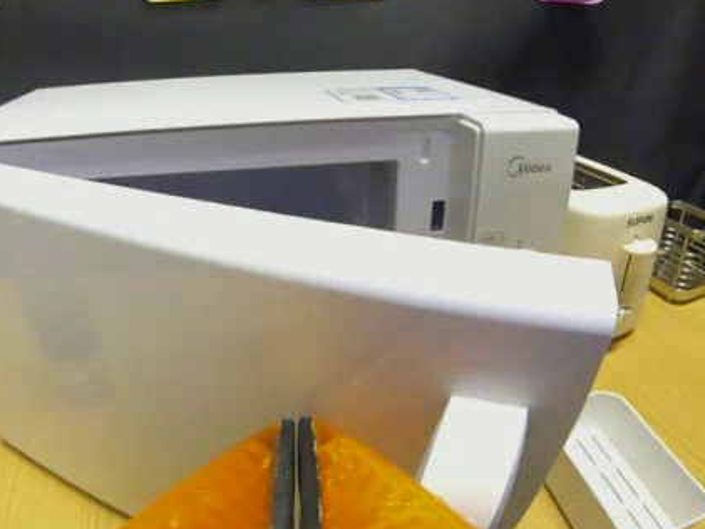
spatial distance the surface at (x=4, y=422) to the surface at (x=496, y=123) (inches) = 14
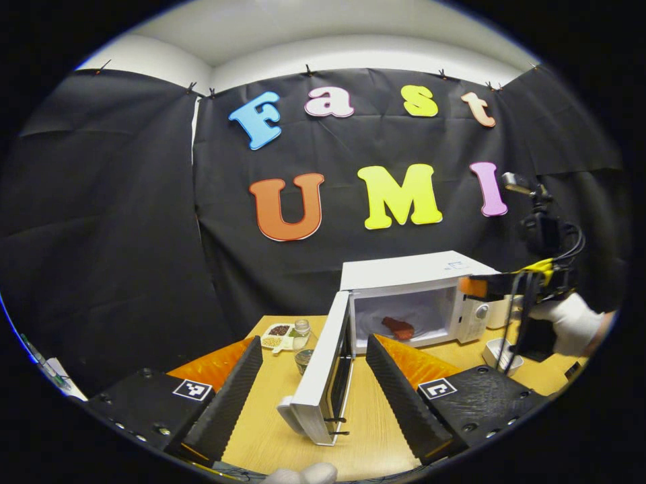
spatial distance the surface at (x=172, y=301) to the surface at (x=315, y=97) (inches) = 45
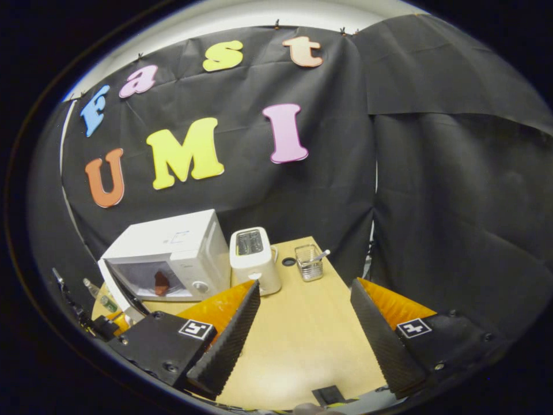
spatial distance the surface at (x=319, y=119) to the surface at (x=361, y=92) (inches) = 13
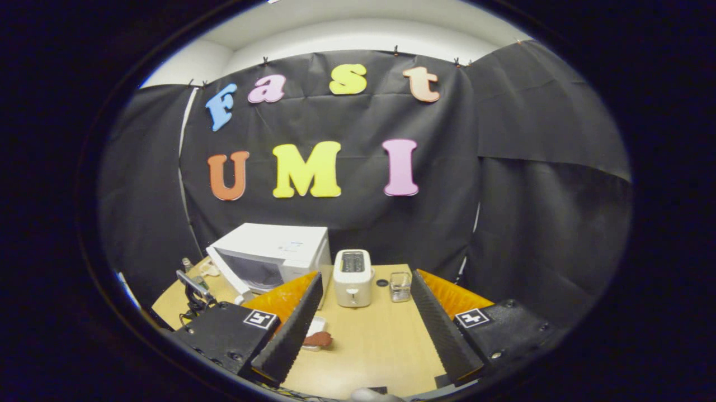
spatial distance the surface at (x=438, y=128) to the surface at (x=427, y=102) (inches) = 7
